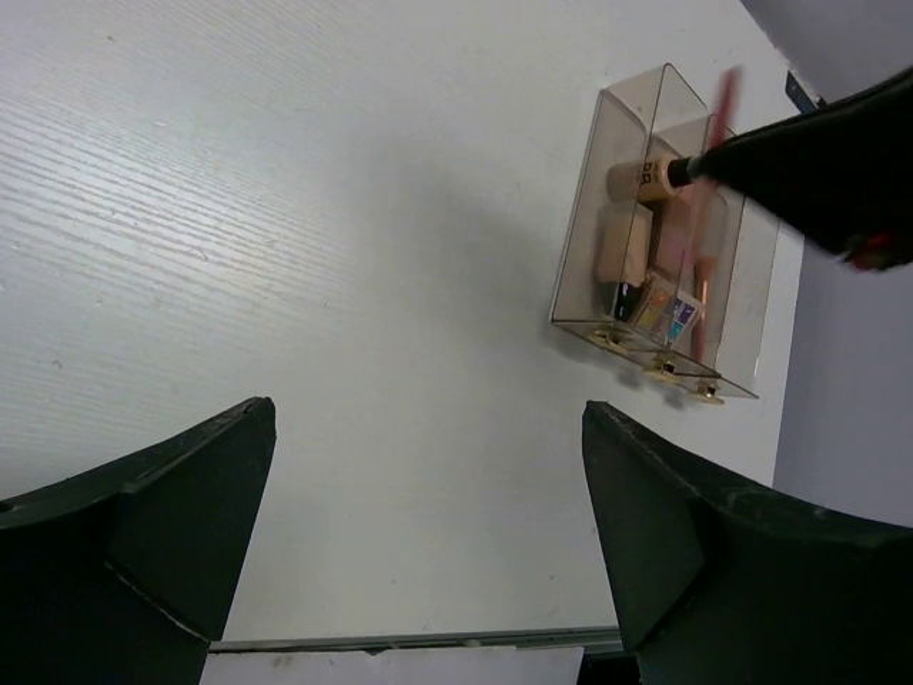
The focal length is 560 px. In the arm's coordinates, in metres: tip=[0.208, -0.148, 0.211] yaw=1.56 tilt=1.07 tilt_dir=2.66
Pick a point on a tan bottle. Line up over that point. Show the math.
Tan bottle: pixel (642, 179)
Spot straight below the gripper: (208, 382)
Gap right in the picture ≈ 0.337 m
Gap up in the picture ≈ 0.165 m
Picture right, in the arm's axes = (cos(yaw), sin(yaw)) = (cos(1.56), sin(1.56)) = (0.011, 1.000)
Picture up, in the arm's axes = (-sin(yaw), cos(yaw)) = (-1.000, 0.011)
Move = gap right × picture right + gap up × picture up = 0.337 × (0.011, 1.000) + 0.165 × (-1.000, 0.011) = (-0.161, 0.339) m
Target = tip + move = (0.208, -0.148) + (-0.161, 0.339) = (0.047, 0.191) m
Distance to move = √((-0.161)² + 0.339²) = 0.375 m
Lined up before moving (within 0.02 m)? 0.375 ≥ 0.02, so no
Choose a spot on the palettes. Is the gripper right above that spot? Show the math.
Palettes: pixel (659, 307)
Spot straight below the gripper: (208, 382)
Gap right in the picture ≈ 0.374 m
Gap up in the picture ≈ 0.058 m
Picture right, in the arm's axes = (cos(yaw), sin(yaw)) = (cos(1.56), sin(1.56)) = (0.011, 1.000)
Picture up, in the arm's axes = (-sin(yaw), cos(yaw)) = (-1.000, 0.011)
Move = gap right × picture right + gap up × picture up = 0.374 × (0.011, 1.000) + 0.058 × (-1.000, 0.011) = (-0.054, 0.375) m
Target = tip + move = (0.208, -0.148) + (-0.054, 0.375) = (0.154, 0.227) m
Distance to move = √((-0.054)² + 0.375²) = 0.379 m
Lined up (within 0.02 m)? 0.379 ≥ 0.02, so no
